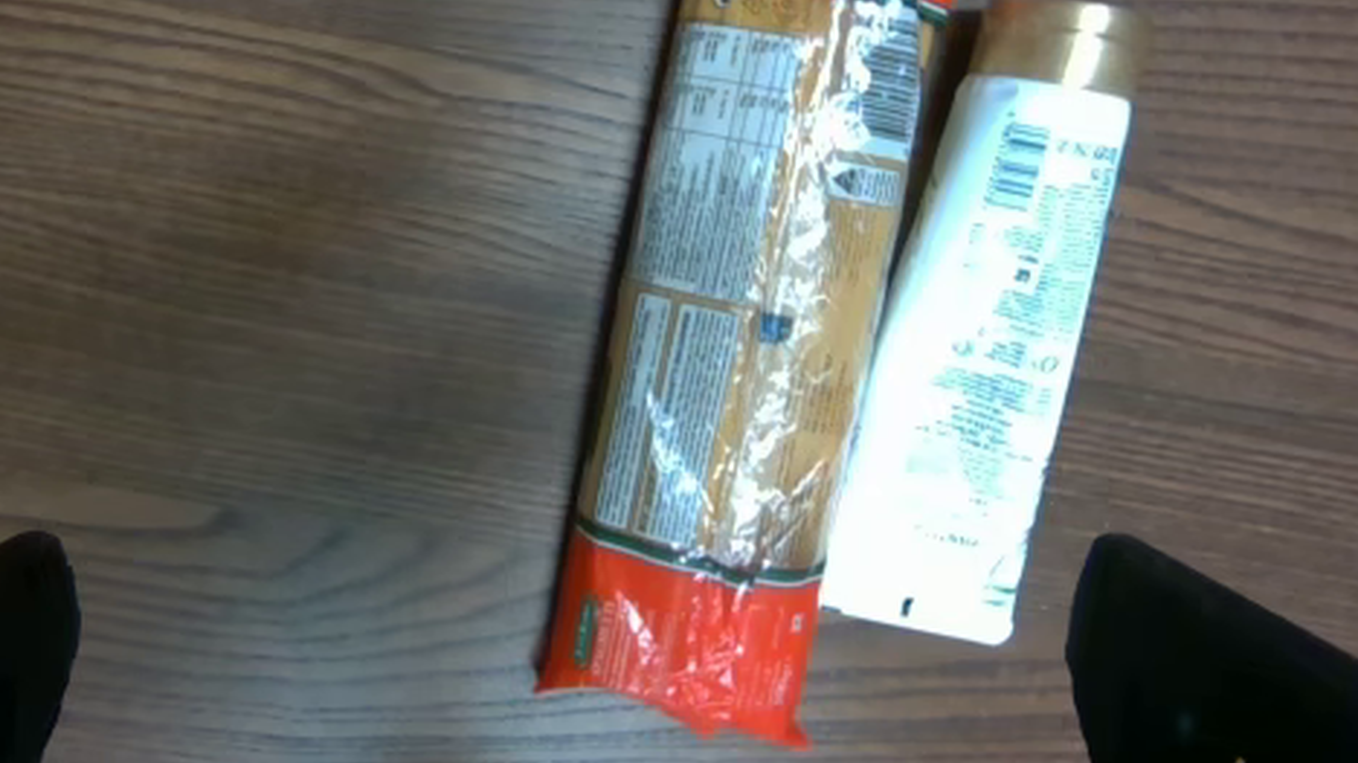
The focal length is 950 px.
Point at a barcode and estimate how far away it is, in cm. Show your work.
Position in the image: (1025, 137)
Edge pixels: (1005, 206), (1028, 125)
Span in the image = √((1028 − 1005)² + (206 − 125)²) = 84 px
Real span ≈ 2.5 cm
Distance = focal length × real span ÷ span in the image = 950 × 2.5 ÷ 84 = 28.3 cm
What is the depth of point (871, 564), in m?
0.318
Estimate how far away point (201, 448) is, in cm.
32.0
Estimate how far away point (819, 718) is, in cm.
33.9
